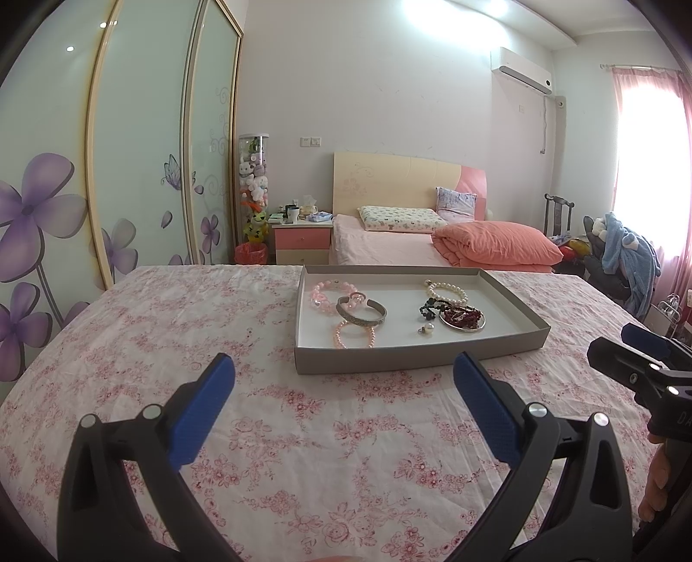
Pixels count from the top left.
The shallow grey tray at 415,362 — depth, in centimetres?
26.0 cm.

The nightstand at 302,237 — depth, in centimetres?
201.6 cm.

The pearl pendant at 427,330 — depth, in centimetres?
32.0 cm.

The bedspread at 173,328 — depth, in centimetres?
29.7 cm.

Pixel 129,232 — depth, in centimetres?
82.3 cm.

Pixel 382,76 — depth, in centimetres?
181.6 cm.

